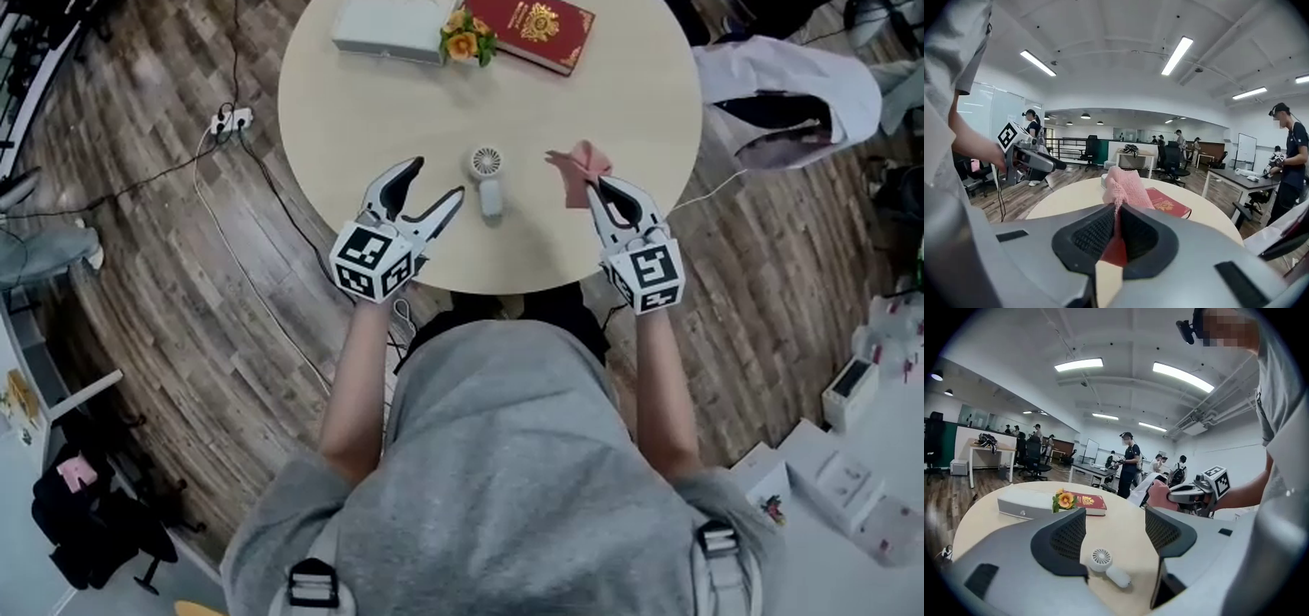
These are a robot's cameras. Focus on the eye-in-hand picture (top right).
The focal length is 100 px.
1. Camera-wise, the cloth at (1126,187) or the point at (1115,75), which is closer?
cloth at (1126,187)
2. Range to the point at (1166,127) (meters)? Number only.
5.494
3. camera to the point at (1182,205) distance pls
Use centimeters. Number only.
41.2
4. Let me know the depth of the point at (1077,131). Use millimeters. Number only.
5716
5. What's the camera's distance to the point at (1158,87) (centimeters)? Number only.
311.4
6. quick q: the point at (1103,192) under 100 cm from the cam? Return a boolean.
True
